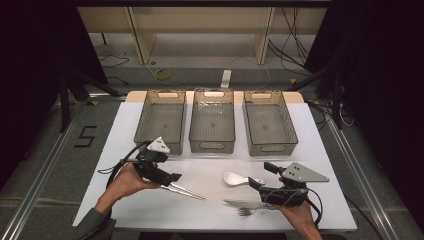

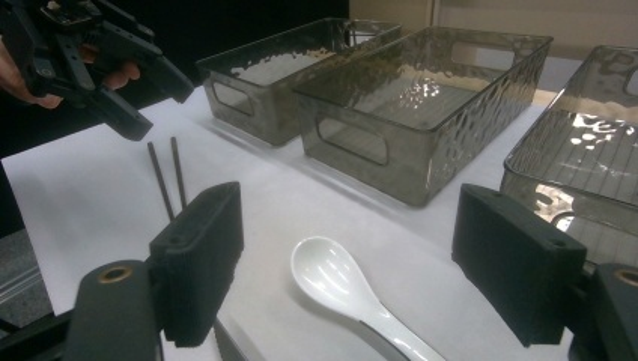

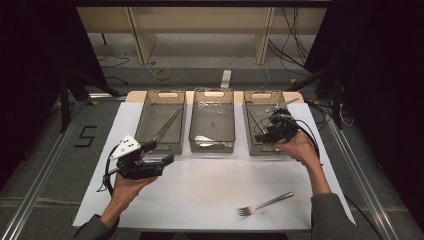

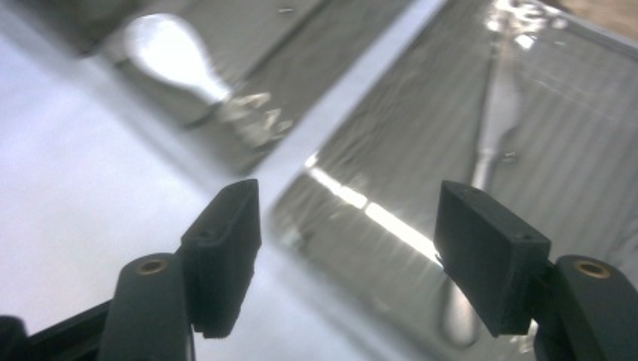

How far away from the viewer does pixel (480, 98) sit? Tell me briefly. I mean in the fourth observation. It's roughly 22.6 cm from the lens.
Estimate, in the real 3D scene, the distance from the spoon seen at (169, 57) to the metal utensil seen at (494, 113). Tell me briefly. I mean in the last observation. Around 23.2 cm.
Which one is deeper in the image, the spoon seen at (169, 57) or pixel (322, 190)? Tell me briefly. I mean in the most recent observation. My answer is the spoon seen at (169, 57).
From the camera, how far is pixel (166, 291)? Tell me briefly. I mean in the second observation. I'd estimate 6.8 cm.
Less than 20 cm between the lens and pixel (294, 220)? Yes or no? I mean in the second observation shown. no
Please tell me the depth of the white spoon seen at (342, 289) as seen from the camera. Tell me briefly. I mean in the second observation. That's 21.3 cm.
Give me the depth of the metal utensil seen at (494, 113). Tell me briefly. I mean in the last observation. I'd estimate 21.8 cm.
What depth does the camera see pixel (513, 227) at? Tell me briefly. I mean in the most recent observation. About 7.2 cm from the camera.
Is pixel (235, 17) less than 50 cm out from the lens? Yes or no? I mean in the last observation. yes
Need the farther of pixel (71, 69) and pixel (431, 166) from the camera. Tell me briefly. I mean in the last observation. Pixel (71, 69) is the farther one.
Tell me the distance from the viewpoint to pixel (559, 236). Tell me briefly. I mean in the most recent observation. About 19.2 cm from the camera.
